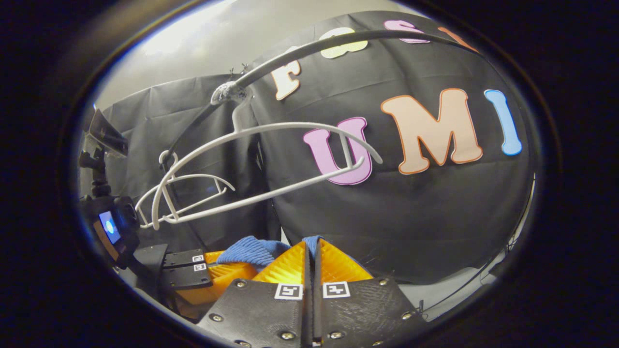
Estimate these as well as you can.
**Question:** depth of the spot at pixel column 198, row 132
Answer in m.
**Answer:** 0.636 metres.

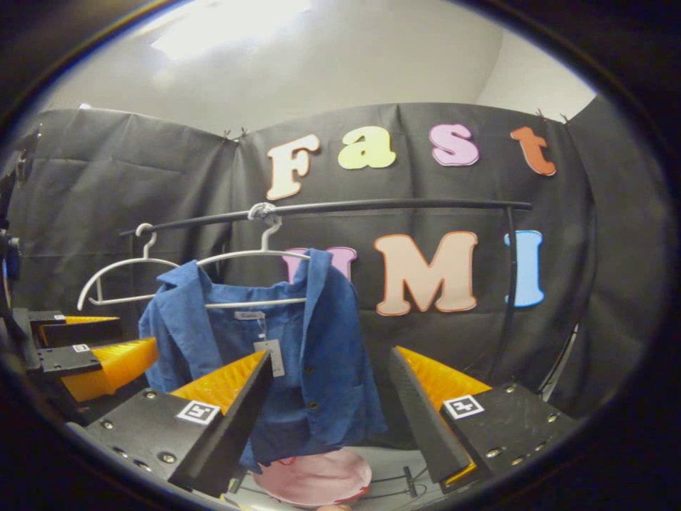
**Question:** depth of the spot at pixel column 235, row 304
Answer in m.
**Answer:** 0.335 metres.

